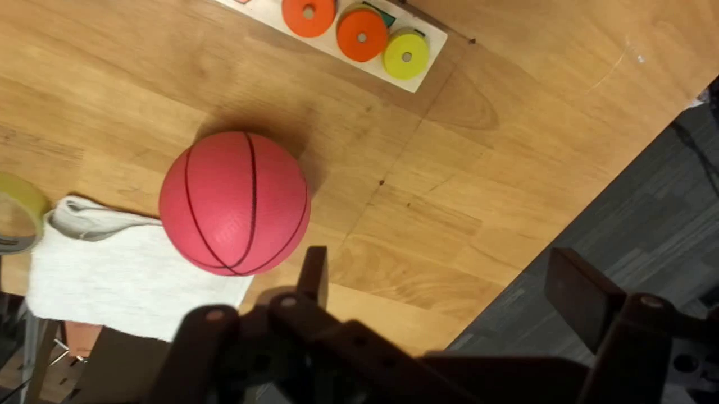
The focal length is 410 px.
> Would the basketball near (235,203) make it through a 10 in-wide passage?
Yes
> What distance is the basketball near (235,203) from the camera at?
It's about 29.6 cm away.
